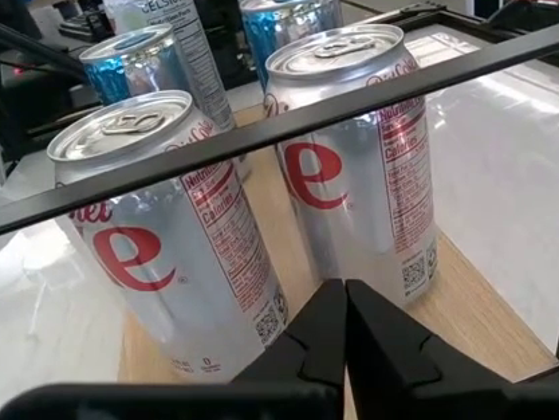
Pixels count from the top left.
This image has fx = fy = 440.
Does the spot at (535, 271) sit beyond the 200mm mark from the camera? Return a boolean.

true

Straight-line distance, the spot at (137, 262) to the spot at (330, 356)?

108mm

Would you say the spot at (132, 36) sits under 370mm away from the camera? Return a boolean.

true

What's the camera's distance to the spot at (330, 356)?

66mm

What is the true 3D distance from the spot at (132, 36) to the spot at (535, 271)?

278mm

